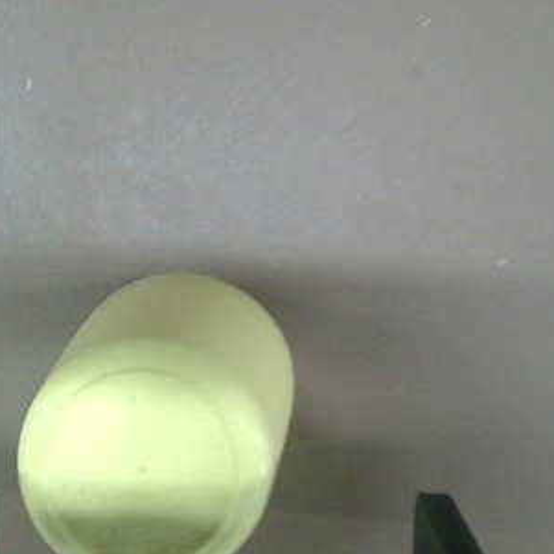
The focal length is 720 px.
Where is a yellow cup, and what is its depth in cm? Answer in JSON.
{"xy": [157, 431], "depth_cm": 15.4}
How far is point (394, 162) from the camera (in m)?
0.234
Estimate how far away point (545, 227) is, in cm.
23.5
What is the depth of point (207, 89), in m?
0.232
